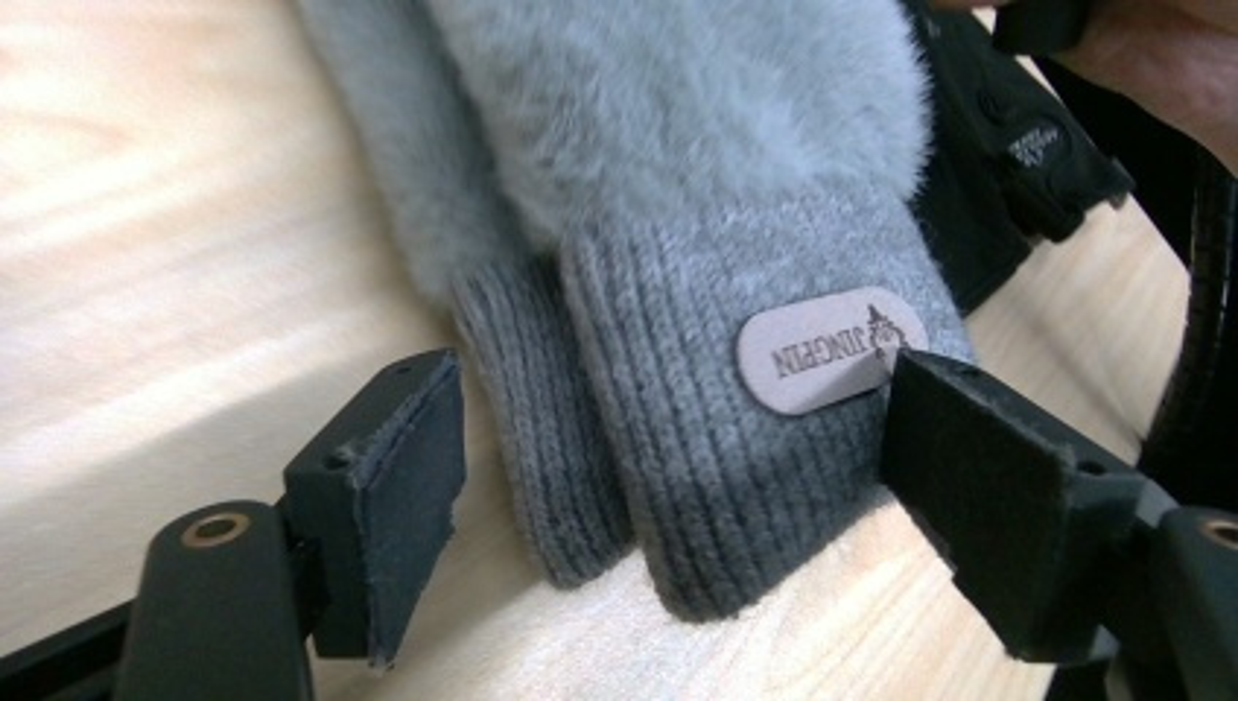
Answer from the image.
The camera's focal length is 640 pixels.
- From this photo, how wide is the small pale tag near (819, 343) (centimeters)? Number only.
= 1.9
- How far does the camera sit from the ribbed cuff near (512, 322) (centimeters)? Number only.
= 12.8
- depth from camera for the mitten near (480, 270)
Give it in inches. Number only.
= 5.1
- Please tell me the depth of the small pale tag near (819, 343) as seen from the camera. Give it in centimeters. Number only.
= 11.3
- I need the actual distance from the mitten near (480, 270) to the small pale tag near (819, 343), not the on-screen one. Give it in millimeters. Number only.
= 68
